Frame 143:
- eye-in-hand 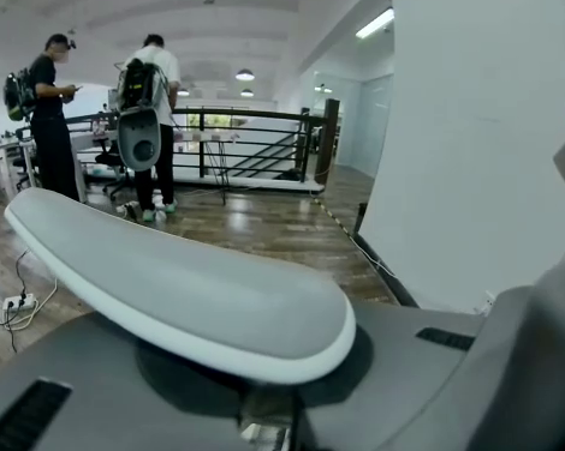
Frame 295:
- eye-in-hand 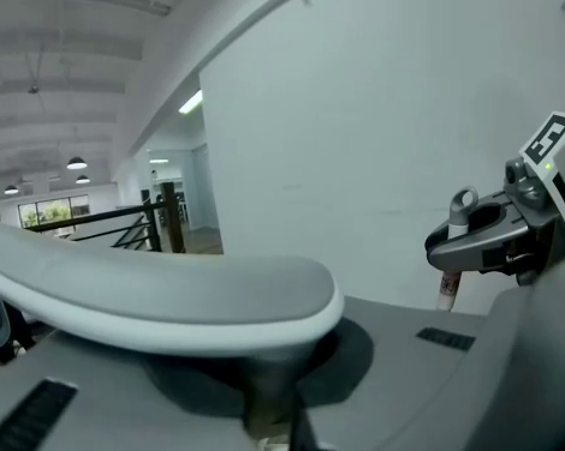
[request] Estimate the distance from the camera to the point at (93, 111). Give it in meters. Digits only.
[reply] 2.31
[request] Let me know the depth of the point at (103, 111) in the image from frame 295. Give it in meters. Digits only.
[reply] 2.52
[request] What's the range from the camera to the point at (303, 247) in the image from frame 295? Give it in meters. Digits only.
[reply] 1.01
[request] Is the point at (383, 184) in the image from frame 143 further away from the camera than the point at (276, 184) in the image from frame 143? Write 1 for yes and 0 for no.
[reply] 0
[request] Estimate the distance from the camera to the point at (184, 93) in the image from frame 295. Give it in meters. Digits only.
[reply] 1.32
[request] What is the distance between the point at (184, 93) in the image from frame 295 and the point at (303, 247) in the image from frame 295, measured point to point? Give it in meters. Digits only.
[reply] 1.81
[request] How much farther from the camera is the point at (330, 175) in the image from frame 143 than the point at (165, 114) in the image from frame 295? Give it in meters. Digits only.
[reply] 1.85
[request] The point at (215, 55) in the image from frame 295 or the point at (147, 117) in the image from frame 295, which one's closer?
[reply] point at (215, 55) in the image from frame 295
